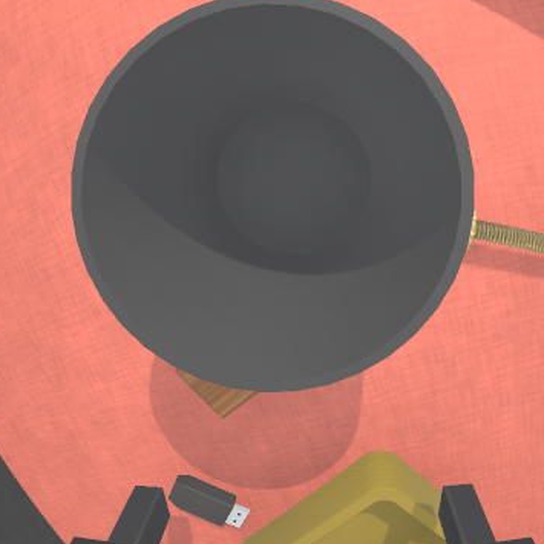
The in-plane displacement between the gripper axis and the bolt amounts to 8.5 cm right and 9.4 cm up.
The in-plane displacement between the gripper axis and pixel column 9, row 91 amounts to 13.1 cm left and 16.5 cm up.
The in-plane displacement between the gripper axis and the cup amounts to 1.0 cm left and 10.9 cm up.
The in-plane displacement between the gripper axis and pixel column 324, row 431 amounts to 0.9 cm right and 0.1 cm up.
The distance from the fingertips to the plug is 7.8 cm.
